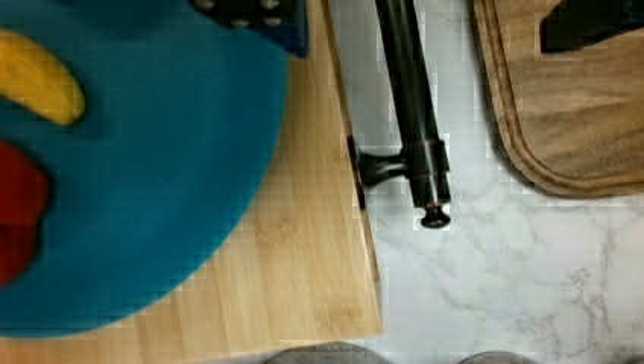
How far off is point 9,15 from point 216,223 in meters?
0.156

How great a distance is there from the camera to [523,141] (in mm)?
328

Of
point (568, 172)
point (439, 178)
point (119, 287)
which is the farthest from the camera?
point (568, 172)

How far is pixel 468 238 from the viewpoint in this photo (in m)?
0.345

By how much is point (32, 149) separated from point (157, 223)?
80 millimetres

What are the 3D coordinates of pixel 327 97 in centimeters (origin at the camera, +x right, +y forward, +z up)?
(-0.1, 22.7, 3.8)

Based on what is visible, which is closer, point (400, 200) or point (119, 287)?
point (119, 287)

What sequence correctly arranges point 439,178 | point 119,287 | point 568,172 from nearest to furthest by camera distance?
point 119,287 < point 439,178 < point 568,172

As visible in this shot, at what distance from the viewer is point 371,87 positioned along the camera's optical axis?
0.355 meters

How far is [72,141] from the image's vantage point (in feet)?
0.780

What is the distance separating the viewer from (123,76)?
232mm

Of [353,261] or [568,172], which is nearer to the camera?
[353,261]

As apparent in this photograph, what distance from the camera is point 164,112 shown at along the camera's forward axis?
0.229 meters

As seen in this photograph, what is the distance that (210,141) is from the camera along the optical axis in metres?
0.224

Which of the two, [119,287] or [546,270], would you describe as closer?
[119,287]

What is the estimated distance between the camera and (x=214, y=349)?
0.747 feet

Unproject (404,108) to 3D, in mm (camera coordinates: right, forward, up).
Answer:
(43, 265, 39)

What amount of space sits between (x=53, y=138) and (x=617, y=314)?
1.232 feet

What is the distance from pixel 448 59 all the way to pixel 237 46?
7.47 inches

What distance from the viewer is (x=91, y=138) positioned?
23.6cm

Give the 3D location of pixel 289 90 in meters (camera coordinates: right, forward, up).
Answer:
(-0.019, 0.229, 0.043)

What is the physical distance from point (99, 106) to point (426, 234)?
23.2 centimetres

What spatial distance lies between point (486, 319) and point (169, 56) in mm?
275
